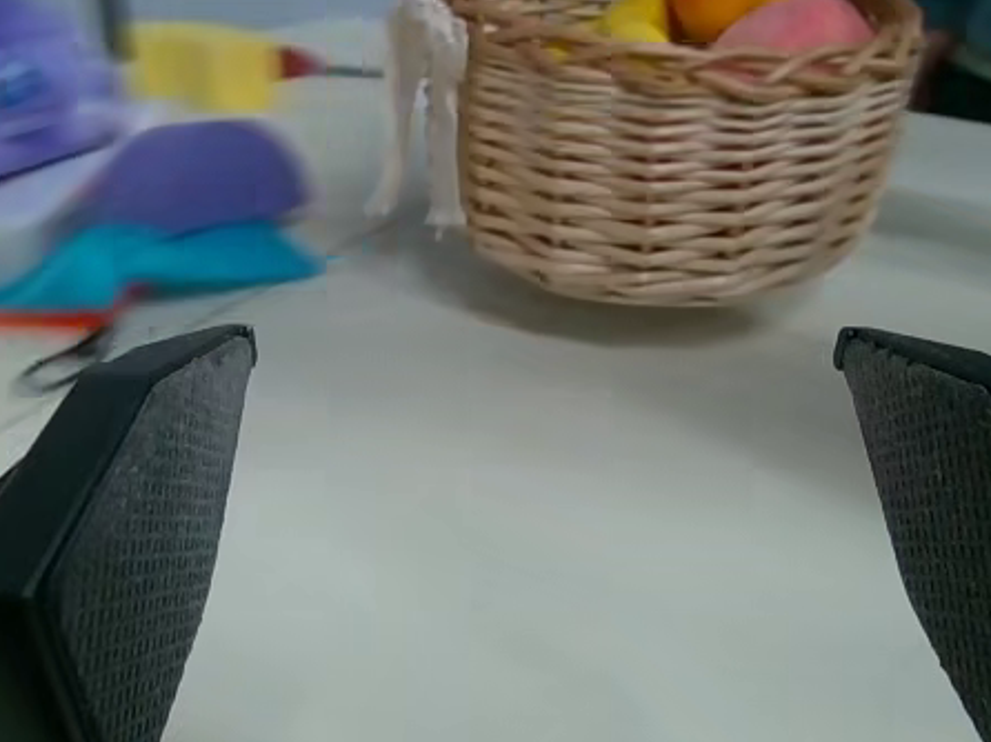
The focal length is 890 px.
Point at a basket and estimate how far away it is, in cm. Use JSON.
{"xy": [638, 174], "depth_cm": 30.1}
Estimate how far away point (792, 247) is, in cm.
32.0
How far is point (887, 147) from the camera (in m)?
0.327
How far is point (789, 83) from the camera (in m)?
0.288
